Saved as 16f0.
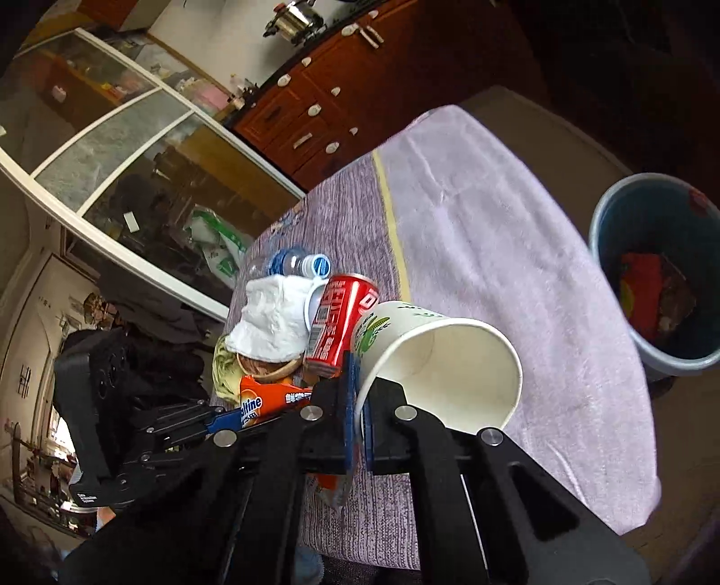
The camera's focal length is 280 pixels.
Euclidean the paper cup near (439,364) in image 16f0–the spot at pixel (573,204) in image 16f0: 82.2 cm
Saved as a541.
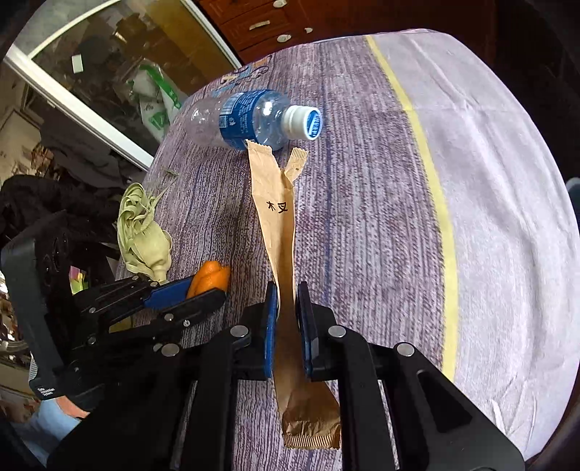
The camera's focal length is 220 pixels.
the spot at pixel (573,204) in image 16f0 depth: 61.1 cm
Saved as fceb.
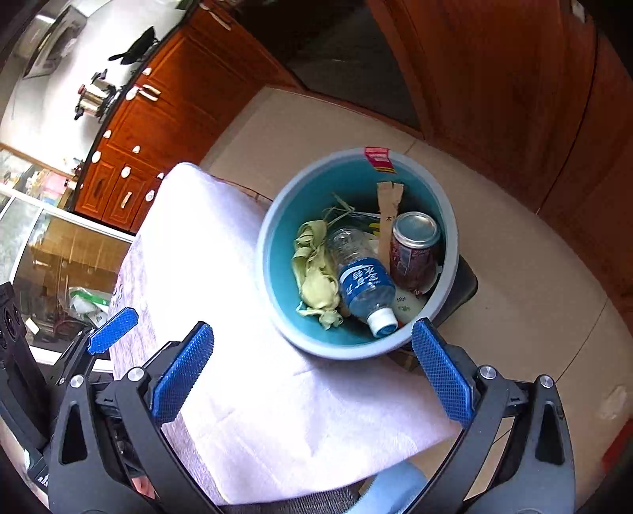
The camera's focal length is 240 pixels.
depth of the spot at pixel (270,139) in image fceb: 105.5 cm
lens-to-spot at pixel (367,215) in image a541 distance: 15.7 cm
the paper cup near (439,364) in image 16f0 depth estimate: 14.5 cm
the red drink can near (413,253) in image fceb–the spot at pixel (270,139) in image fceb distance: 103.4 cm
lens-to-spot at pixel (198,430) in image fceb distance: 21.9 cm
